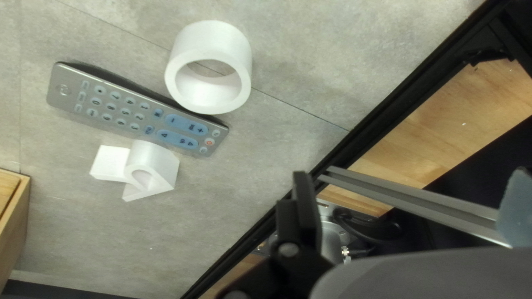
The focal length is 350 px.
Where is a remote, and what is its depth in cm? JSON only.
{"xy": [141, 115], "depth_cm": 31.5}
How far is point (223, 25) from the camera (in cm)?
27.1
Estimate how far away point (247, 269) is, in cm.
62.8
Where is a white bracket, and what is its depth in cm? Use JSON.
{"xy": [141, 166], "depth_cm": 34.5}
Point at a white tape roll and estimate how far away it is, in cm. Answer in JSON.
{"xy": [208, 40], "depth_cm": 25.3}
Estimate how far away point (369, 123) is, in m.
0.350
